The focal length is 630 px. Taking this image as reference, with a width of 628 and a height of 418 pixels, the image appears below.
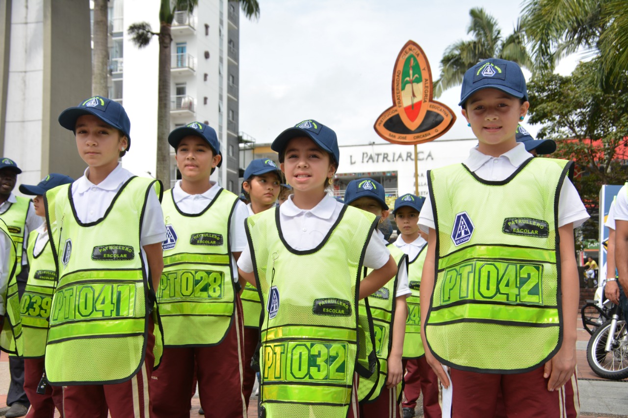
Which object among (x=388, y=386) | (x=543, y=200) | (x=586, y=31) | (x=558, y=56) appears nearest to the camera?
(x=543, y=200)

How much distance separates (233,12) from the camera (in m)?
46.2

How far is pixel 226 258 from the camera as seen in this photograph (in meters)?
3.96

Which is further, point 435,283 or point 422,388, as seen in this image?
point 422,388

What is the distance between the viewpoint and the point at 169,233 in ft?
13.1

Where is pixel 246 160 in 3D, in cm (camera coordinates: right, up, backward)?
(-543, 387, -5062)

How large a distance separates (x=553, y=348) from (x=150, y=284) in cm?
199

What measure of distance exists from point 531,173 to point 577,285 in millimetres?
483

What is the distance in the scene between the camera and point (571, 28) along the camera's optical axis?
13367mm

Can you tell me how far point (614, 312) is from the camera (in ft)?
24.0

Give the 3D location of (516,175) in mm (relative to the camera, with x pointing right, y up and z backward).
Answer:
(837, 140, -2596)

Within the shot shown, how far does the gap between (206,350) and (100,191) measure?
3.96 feet

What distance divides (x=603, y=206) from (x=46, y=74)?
11979mm

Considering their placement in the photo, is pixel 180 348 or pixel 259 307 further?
pixel 259 307

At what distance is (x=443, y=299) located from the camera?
261cm

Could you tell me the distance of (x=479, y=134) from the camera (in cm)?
270

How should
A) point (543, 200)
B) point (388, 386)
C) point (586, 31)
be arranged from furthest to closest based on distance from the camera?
point (586, 31) > point (388, 386) > point (543, 200)

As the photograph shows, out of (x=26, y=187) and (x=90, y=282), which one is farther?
(x=26, y=187)

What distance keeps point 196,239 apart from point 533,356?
2230mm

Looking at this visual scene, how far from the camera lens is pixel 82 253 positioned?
3039 mm

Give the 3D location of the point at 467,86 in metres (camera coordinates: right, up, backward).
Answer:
(0.66, 0.53, -2.72)

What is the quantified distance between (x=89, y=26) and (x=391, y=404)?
15.2 m

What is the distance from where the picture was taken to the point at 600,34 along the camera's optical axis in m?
13.2
